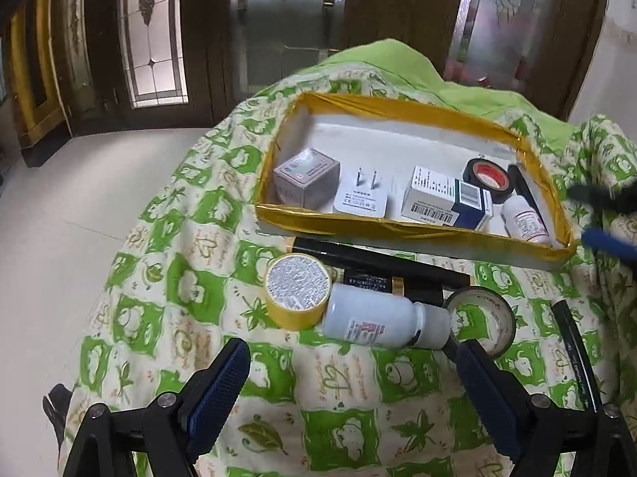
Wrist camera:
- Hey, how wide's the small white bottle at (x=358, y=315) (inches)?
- 1.3 in or so.
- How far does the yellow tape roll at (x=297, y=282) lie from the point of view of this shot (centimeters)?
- Depth: 16.1 cm.
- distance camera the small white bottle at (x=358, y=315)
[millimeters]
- The camera is 157 mm from the small white bottle at (x=358, y=315).
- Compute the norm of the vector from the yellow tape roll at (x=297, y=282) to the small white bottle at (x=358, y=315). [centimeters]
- Just about 4.0 cm.
